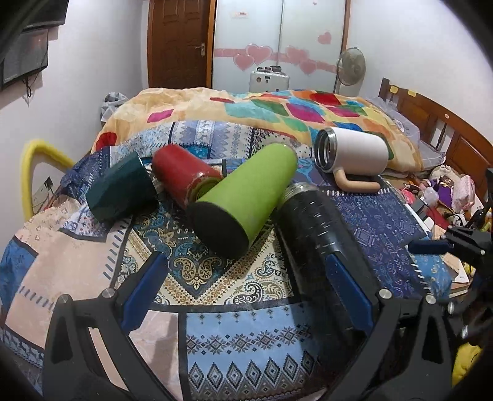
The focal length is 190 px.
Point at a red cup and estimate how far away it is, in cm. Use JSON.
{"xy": [182, 176], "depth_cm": 20.2}
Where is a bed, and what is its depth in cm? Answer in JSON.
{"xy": [216, 339], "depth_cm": 11.9}
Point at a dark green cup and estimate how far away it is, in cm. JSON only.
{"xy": [123, 191], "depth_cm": 18.8}
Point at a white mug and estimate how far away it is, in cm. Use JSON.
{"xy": [354, 151], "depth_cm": 27.4}
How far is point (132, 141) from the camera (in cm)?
48.1
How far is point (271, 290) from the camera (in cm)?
15.8
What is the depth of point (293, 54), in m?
1.61
